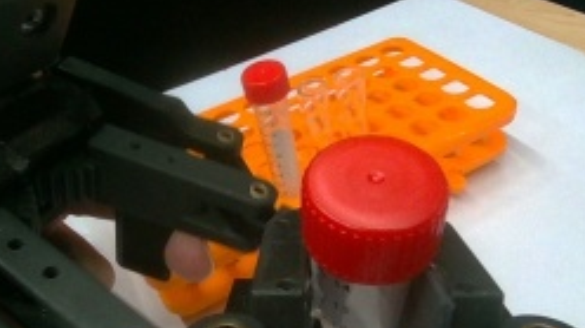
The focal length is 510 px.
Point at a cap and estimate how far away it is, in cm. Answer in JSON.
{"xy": [265, 76], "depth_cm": 22.4}
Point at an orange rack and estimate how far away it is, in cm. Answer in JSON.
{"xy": [430, 105], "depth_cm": 33.3}
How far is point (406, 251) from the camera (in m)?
0.07
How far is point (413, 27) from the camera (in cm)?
49.5
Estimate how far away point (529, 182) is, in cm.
32.8
